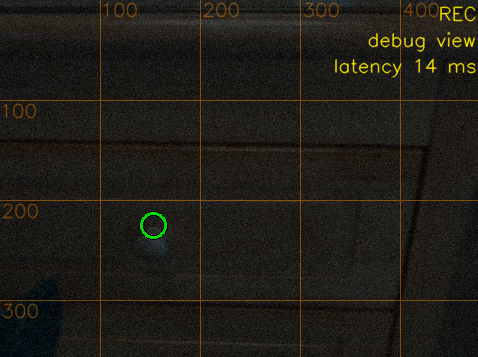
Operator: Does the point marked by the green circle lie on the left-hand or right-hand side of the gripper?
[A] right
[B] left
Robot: [B] left
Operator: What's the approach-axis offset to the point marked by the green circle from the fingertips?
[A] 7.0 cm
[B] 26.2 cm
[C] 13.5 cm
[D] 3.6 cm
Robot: [B] 26.2 cm
